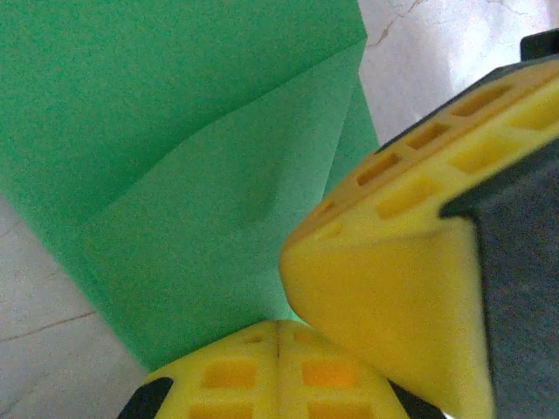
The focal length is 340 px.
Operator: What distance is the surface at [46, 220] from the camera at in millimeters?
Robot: ~60 millimetres
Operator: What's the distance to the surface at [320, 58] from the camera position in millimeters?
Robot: ~94 millimetres
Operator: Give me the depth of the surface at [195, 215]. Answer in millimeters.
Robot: ~74 millimetres
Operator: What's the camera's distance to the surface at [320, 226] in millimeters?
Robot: ~68 millimetres
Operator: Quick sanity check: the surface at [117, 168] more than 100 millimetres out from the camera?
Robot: No
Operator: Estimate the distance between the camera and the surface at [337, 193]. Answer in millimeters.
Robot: ~79 millimetres
